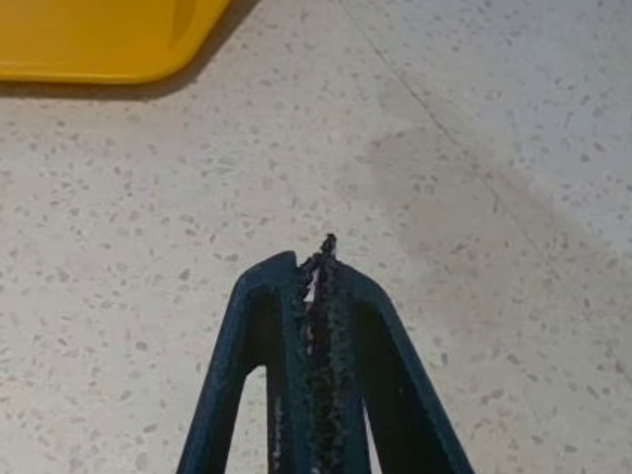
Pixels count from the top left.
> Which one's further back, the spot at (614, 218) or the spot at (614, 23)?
spot at (614, 23)
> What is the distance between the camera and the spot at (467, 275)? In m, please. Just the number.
0.340
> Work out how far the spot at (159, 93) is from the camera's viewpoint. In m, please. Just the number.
0.372
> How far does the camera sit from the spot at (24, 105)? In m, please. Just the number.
0.361
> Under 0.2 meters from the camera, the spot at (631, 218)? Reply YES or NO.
NO
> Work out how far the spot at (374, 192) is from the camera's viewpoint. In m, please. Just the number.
0.357
